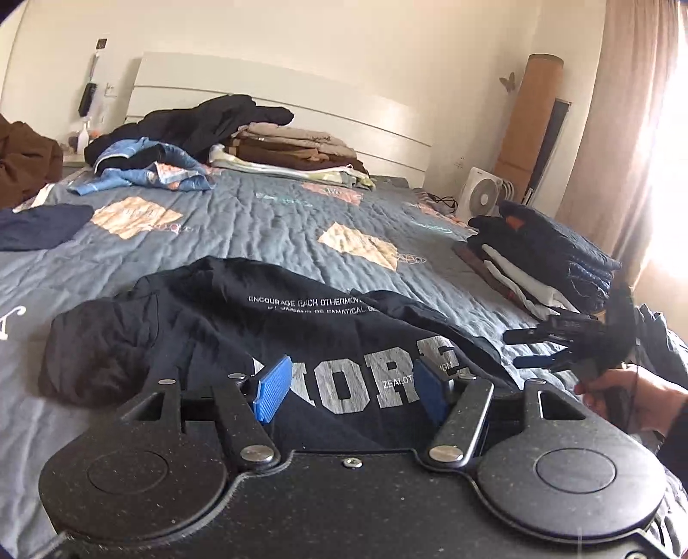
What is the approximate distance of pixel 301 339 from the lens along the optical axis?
1.210 feet

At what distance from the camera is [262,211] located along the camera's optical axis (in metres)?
0.794

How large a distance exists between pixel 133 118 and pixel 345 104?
1.145 metres

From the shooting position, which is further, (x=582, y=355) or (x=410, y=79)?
(x=410, y=79)

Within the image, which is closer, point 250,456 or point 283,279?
point 250,456

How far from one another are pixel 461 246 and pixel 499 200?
3.729ft

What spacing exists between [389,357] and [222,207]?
589 mm

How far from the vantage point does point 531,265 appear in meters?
0.719

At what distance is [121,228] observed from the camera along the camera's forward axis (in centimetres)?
50.2

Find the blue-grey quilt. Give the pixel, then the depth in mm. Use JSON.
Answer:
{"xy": [267, 224], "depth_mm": 734}

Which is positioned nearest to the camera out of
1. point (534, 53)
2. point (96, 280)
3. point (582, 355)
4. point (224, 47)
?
point (582, 355)

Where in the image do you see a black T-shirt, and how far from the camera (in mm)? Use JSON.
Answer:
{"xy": [241, 318], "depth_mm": 372}

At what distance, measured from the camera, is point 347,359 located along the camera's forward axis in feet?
1.180

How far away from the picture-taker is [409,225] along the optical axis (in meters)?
1.070

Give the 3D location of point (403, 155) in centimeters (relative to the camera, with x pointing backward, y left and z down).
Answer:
(-177.1, -30.5, -75.4)

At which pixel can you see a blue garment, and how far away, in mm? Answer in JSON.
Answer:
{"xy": [146, 168], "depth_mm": 767}

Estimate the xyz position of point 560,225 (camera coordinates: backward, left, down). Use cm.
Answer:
(-73.3, -57.0, -15.6)

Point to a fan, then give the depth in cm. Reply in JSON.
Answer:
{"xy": [484, 198], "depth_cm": 178.9}

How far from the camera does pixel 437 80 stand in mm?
1649

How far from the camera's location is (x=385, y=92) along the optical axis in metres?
1.610

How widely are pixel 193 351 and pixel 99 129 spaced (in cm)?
178.4
